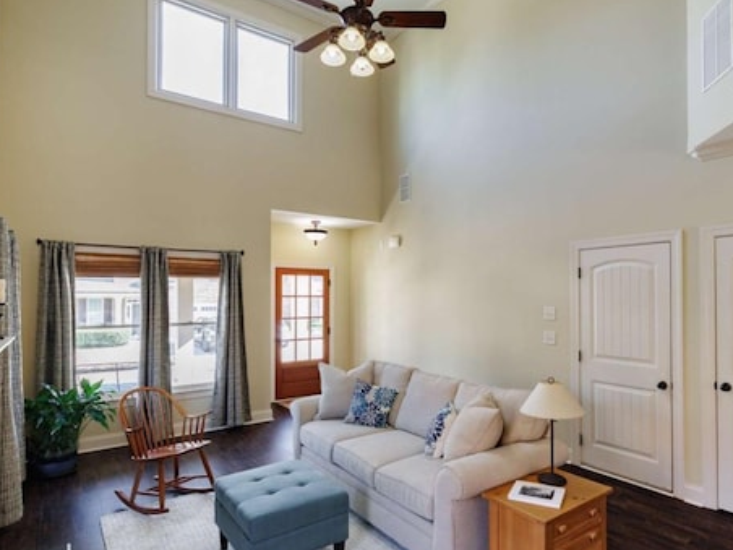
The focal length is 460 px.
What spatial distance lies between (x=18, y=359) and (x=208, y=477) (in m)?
1.77

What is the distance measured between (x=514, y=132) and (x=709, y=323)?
8.62ft

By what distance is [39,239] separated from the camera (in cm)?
492

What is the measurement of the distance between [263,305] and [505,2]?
177 inches

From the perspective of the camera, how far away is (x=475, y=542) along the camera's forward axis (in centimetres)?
249

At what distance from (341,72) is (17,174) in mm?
3960

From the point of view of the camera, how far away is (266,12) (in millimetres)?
6173

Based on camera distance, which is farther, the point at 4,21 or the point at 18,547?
the point at 4,21

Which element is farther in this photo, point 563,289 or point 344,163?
point 344,163

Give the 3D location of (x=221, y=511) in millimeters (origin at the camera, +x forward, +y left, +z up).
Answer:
(2898, 861, -1444)

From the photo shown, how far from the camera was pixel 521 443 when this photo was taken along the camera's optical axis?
9.23 feet

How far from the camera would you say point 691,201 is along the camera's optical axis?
3.24 m

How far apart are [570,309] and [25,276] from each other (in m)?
5.19

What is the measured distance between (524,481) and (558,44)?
3.95 metres

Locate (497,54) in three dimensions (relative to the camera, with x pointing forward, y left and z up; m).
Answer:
(4.99, -1.46, 2.42)

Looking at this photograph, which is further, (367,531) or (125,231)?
(125,231)

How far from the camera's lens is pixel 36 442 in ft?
14.4

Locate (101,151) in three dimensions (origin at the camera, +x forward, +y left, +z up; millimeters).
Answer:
(5204, 2689, 1263)

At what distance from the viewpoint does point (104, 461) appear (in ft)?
15.6

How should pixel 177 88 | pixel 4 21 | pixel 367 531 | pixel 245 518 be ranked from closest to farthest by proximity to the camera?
pixel 245 518
pixel 367 531
pixel 4 21
pixel 177 88

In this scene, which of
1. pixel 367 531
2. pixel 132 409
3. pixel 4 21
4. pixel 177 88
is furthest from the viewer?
pixel 177 88

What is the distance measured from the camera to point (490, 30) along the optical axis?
201 inches

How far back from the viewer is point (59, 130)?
198 inches
